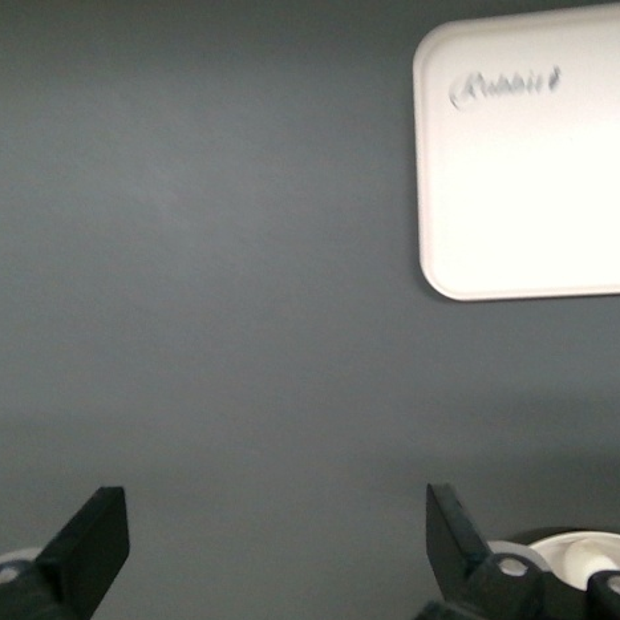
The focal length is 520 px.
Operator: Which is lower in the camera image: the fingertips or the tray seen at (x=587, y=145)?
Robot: the fingertips
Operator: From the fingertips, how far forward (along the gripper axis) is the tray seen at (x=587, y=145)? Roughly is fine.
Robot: 27 cm
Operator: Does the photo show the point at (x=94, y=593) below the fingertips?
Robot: yes
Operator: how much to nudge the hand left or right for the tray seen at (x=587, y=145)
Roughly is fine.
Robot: 23 cm to the right
